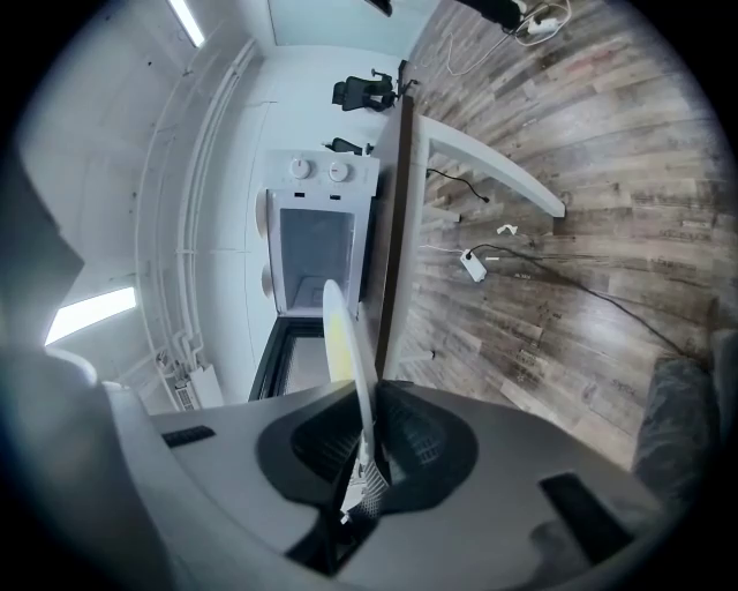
Prompt: Is the gap between the camera and the spot at (241,267) smaller than 43 inches? Yes or no?
Response: no

Prompt: How far back from the lens is the spot at (452,252)?
Response: approx. 46.4 inches

Prompt: Measure the straight-line distance from the spot at (377,279) to the spot at (408,229).
Response: approx. 4.8 inches

Prompt: For my depth test, please say which of the spot at (231,299) and the spot at (377,279) is the farther object.
Response: the spot at (231,299)

Prompt: I need the actual distance from the spot at (241,267) to the spot at (221,221), not the on-screen one.
Response: approx. 29.3 inches

